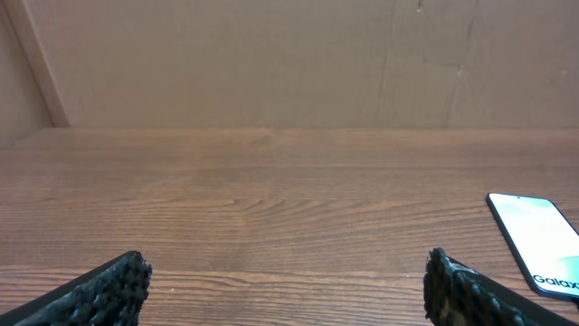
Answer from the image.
With 4 inches more along my pointing direction, would I still be short of the phone? Yes or no? -> yes
Which side of the fingers is the phone on, and how far over? Use inches. -> 11.1 inches right
